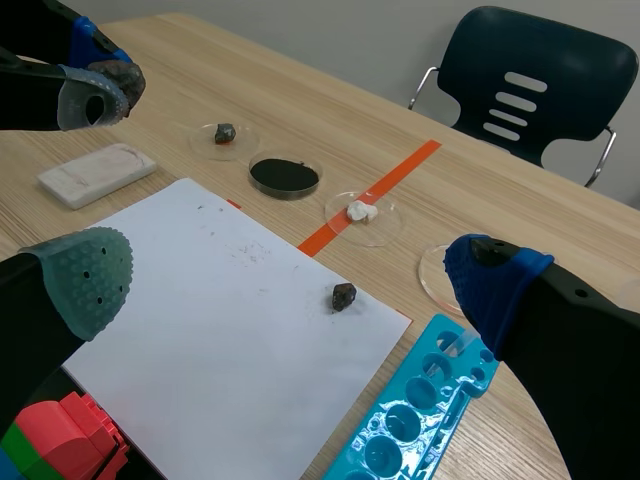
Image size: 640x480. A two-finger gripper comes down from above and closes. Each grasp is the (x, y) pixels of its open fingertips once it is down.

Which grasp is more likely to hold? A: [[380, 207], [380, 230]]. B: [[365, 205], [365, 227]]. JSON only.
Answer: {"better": "B", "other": "slips"}

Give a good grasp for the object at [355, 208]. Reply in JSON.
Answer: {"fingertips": [[333, 206], [388, 225]]}

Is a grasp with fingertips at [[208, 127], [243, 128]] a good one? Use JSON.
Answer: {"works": false, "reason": "misses"}

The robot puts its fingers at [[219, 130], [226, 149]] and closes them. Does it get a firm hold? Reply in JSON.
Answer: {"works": true}

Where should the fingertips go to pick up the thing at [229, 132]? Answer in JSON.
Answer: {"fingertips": [[206, 138], [243, 139]]}

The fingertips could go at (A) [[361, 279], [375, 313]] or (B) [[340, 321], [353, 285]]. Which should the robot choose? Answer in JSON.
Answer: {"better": "B", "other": "misses"}

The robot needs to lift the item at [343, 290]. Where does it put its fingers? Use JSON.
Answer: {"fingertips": [[335, 279], [351, 323]]}

